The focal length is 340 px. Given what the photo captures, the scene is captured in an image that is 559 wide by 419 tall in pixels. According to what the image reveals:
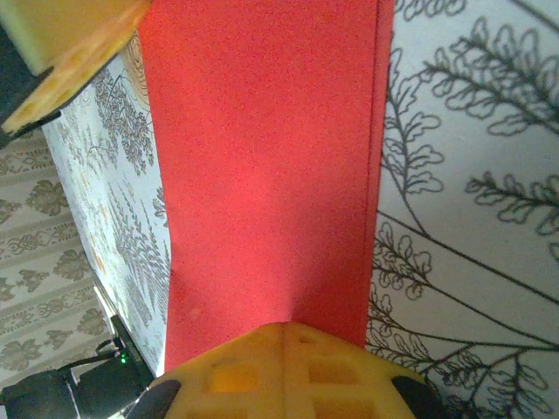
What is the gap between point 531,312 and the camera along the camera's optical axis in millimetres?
44

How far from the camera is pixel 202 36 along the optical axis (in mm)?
84

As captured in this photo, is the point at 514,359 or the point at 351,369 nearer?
the point at 514,359

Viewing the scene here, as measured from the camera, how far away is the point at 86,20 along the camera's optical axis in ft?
0.278

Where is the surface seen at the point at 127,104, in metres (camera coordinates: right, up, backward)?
(-0.067, 0.046, -0.147)

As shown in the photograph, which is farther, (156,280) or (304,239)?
(156,280)

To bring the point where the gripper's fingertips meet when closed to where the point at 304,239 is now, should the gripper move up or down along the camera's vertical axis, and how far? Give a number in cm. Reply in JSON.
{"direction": "up", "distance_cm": 2.9}

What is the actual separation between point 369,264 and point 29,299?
2.496ft

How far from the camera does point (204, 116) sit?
0.095m

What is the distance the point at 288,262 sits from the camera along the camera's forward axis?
84 millimetres

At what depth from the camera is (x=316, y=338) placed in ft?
0.258

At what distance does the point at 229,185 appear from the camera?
96 mm

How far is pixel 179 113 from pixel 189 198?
30mm

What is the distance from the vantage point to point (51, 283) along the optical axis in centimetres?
64.4

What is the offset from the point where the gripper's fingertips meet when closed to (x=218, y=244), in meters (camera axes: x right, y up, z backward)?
(-0.022, 0.024, -0.021)

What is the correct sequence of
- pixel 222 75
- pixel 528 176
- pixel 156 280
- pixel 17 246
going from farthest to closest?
1. pixel 17 246
2. pixel 156 280
3. pixel 222 75
4. pixel 528 176

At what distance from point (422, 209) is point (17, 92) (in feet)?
0.319

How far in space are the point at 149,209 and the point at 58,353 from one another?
70.7 cm

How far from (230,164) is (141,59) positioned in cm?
6.0

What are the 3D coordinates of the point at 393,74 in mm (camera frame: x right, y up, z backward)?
(16, 19, -48)

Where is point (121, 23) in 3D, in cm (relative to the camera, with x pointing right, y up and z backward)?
(-4.5, 5.2, -9.4)

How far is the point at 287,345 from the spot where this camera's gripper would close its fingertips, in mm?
18

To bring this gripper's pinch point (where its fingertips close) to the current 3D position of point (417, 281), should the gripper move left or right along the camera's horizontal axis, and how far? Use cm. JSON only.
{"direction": "right", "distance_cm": 2.1}

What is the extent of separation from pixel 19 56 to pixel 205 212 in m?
0.063

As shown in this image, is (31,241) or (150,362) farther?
(31,241)

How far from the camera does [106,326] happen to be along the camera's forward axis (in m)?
0.729

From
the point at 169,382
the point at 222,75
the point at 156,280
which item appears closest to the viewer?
the point at 169,382
